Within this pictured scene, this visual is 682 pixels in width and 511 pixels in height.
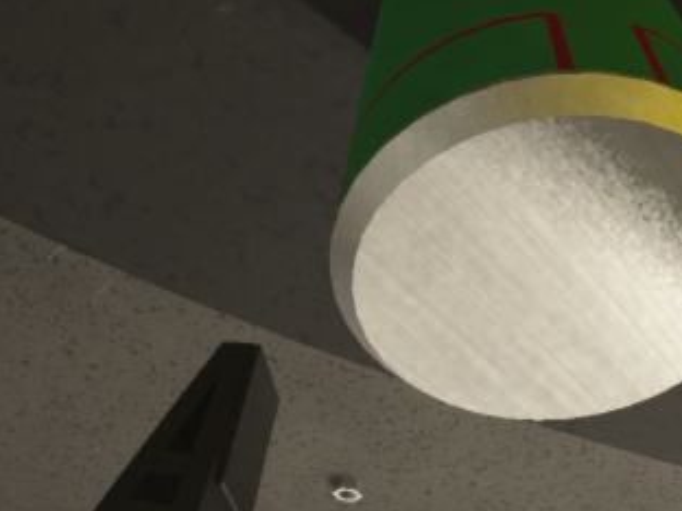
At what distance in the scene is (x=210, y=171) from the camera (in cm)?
24.2

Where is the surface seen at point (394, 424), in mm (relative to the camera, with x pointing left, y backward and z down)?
(-23, -326, 76)

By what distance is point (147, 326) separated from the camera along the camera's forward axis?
0.984 feet

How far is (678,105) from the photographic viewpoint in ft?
0.289

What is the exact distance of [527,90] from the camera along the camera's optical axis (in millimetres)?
90

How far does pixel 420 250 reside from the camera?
10.7cm

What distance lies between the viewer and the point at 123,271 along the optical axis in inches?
11.00

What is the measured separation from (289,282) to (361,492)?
0.474 ft

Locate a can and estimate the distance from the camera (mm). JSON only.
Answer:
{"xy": [545, 173], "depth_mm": 95}

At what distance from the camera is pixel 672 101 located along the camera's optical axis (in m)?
0.088

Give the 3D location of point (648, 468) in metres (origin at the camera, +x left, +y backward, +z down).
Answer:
(-0.149, -0.336, 0.109)

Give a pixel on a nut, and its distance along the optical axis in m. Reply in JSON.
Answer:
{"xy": [348, 490], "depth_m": 0.357}

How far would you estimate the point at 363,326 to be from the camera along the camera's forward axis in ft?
0.392
